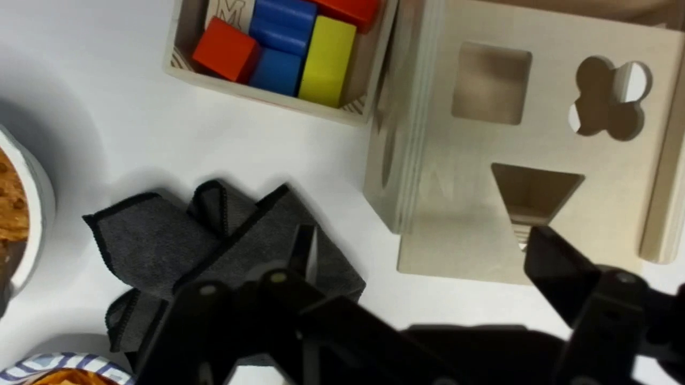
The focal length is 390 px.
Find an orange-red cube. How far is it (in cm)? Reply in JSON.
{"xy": [225, 49], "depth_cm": 24.2}
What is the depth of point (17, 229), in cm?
27.2
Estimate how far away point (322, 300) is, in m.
0.10
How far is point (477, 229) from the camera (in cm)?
19.3
